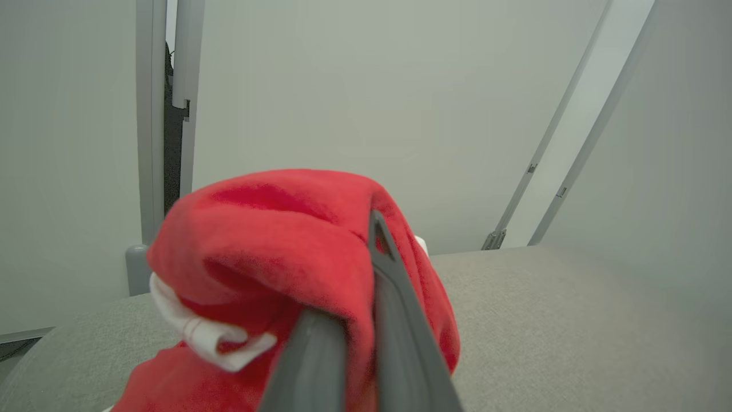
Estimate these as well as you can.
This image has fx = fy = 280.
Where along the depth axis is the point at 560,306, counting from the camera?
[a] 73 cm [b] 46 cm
b
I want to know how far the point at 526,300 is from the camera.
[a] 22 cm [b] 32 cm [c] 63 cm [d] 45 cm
d
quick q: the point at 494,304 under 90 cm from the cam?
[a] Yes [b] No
a
